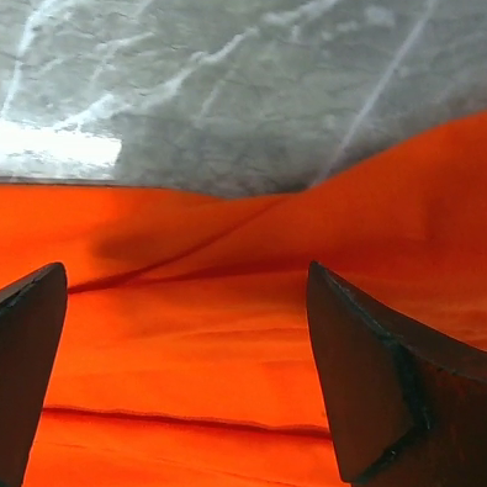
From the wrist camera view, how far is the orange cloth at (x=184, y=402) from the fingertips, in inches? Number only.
3.5
